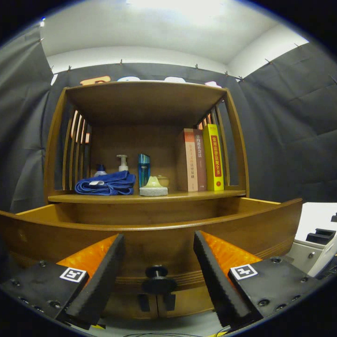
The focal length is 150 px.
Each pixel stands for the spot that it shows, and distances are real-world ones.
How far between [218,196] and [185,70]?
1.490m

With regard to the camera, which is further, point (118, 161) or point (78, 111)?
point (118, 161)

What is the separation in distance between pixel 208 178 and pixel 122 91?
477mm

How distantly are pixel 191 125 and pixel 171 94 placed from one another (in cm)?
33.1

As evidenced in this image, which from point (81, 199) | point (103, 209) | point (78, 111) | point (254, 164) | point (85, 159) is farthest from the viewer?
point (254, 164)

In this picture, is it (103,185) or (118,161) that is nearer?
(103,185)

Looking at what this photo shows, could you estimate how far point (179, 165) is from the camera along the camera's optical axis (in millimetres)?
695

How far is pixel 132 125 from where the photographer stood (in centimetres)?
75.0

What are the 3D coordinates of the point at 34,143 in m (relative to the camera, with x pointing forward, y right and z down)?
(0.805, -0.992, -0.229)

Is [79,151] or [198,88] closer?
[198,88]

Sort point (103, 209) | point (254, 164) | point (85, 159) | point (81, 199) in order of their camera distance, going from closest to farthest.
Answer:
point (81, 199) < point (103, 209) < point (85, 159) < point (254, 164)

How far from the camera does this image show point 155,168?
2.423 feet

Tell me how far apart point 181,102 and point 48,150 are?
1.642 ft

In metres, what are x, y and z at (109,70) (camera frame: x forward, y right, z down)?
(1.102, -0.537, -1.089)

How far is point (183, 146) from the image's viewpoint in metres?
0.621

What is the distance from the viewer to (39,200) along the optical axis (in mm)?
769

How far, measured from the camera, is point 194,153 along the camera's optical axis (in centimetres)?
59.0

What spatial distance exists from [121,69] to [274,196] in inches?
75.40

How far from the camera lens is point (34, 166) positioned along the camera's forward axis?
77.9 cm

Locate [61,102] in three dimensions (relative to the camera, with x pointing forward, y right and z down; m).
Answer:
(0.364, -0.340, -0.257)

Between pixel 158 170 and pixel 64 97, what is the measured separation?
0.552 m

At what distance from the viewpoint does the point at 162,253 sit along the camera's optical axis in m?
0.150

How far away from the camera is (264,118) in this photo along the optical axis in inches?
45.65
